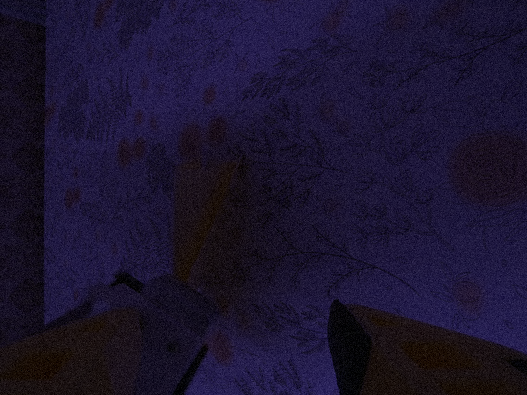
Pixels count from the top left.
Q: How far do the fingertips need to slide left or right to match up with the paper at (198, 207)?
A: left 30 mm
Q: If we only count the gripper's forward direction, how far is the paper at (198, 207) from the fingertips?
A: 210 mm
